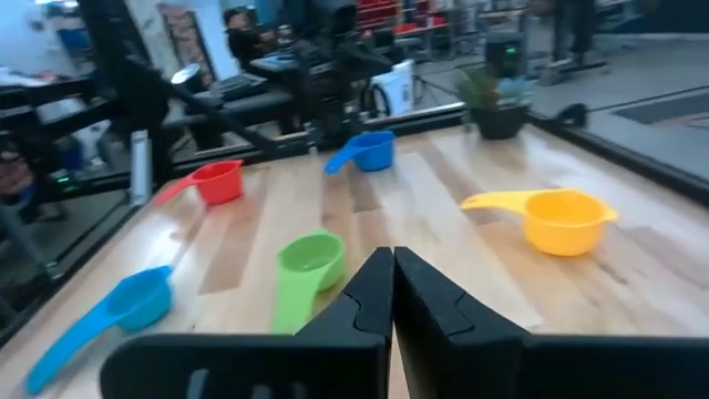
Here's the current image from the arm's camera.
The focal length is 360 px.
In which horizontal direction must the yellow cup at (567, 215) be translated to be centred in the frame? left
Please say whether the yellow cup at (567, 215) appears left or right of the green cup at (311, 258) in the photo. right
